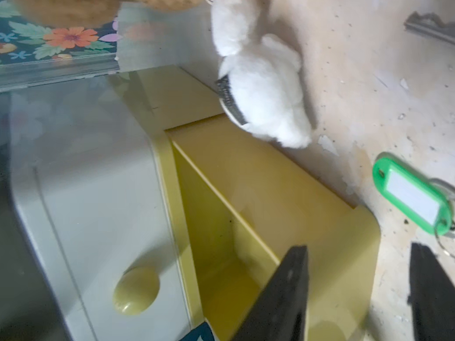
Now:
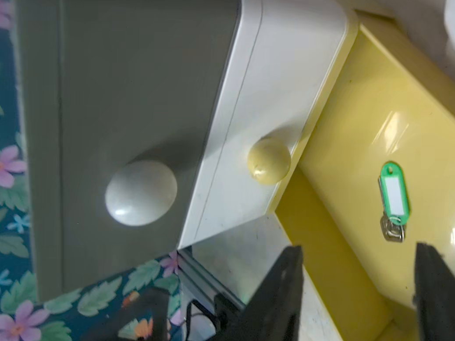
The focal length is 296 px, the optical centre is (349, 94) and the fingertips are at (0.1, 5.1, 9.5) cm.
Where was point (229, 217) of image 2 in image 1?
out of view
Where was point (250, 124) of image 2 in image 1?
[101, 269]
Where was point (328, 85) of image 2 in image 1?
[174, 198]
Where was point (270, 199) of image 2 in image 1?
[189, 310]
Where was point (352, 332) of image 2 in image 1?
out of view
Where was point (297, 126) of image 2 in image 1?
[166, 244]
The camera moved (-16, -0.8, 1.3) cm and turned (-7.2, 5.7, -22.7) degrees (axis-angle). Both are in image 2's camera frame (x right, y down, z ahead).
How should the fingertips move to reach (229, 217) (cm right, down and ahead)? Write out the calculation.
In image 1: out of view, so can't triangulate
Estimated depth ~ 23.2 cm
Right of the camera ~ -9.5 cm
Down from the camera ~ 9.0 cm
From the fingertips = (right, down, depth) - fingertips = (-9.5, 9.0, 23.2) - (0.1, 5.1, 9.5) = (-9.6, 3.9, 13.7) cm
Is that point where the fingertips would close? no
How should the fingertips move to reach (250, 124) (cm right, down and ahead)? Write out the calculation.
In image 1: (101, 269)
Lens distortion: small
With the camera's turn undone = (101, 269) rotated by (7.2, -5.7, 22.7) degrees = (14, 120)
Shift in x = 14 - 250 = -236 px
Pixels from centre = 14 - 349 = -335 px
Depth = (focal length * move right - pixels from centre * move ahead) / shift = (296 * (-16) - (-335) * 1.3) / (-236) = (-4736 - (-435.5)) / (-236) = -4300.5 / (-236) = 18.2 cm
Right of the camera = (x - centre x) * depth / focal length = (250 - 349) * 18.2 / 296 = -6.1 cm
Down from the camera = (y - centre y) * depth / focal length = (124 - 94) * 18.2 / 296 = 1.8 cm
From the fingertips = (right, down, depth) - fingertips = (-6.1, 1.8, 18.2) - (0.1, 5.1, 9.5) = (-6.2, -3.3, 8.7) cm
Is that point where the fingertips would close? no
